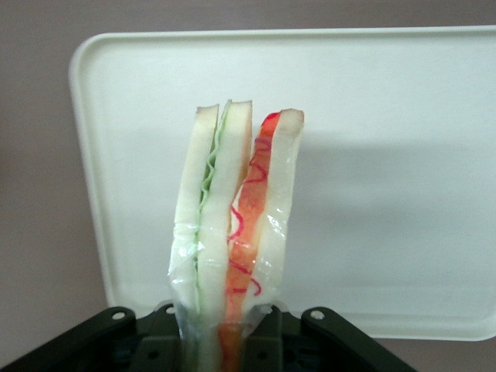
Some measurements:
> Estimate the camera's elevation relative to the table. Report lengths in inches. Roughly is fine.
approx. 10 inches
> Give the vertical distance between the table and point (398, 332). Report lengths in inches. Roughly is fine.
approx. 0 inches
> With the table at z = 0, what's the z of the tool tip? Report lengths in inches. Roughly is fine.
approx. 4 inches
